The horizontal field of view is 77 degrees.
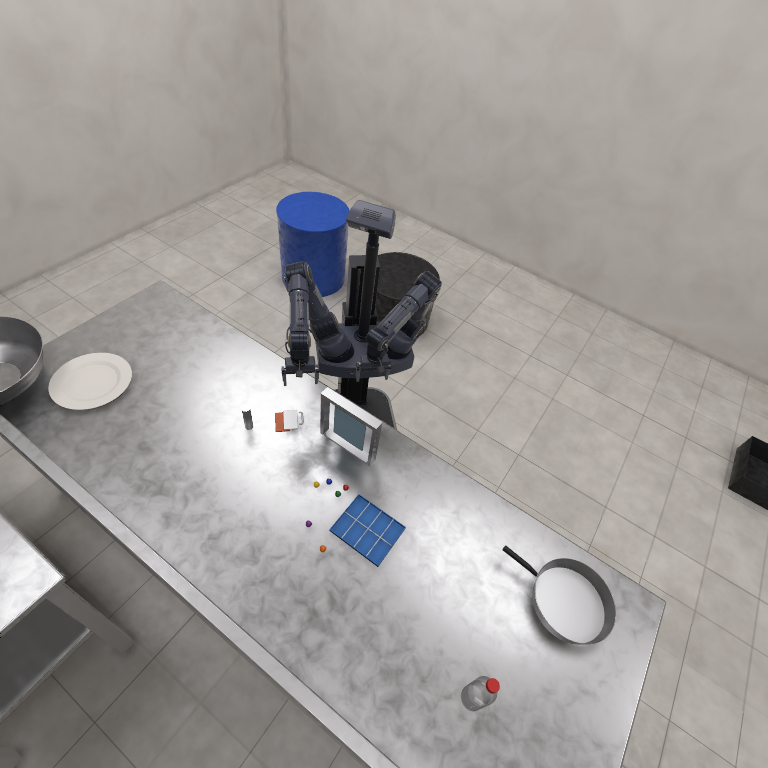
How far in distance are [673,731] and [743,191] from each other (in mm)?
3212

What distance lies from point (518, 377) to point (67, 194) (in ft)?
11.89

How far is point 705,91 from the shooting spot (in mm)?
3006

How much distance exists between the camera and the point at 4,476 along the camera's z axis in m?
2.67

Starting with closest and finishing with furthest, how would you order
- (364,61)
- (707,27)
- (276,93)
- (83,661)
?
(83,661)
(707,27)
(364,61)
(276,93)

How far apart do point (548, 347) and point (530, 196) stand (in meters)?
1.29

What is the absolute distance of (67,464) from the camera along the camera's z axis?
1.82 m

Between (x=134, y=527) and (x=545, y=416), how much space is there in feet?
8.64

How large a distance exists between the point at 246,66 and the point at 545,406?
3927 millimetres

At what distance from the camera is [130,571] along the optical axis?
2432mm

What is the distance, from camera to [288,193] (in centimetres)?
488.4

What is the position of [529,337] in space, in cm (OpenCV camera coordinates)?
(117.2, -37.5, 389.1)

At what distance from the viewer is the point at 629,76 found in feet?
10.43

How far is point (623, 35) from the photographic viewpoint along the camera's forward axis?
307.2cm

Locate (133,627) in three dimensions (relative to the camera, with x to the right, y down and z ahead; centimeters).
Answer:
(-118.0, 114.7, 227.5)

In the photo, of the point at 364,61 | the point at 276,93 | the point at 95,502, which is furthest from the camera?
the point at 276,93

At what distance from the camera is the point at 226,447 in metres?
1.95

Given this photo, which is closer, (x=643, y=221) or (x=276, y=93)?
(x=643, y=221)

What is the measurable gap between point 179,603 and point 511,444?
2132mm

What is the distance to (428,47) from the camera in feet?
12.45

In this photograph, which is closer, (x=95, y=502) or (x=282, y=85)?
(x=95, y=502)

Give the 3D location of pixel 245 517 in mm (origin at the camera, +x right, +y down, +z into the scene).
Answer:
(-507, 489, 1769)

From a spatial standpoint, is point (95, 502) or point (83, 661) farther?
point (83, 661)
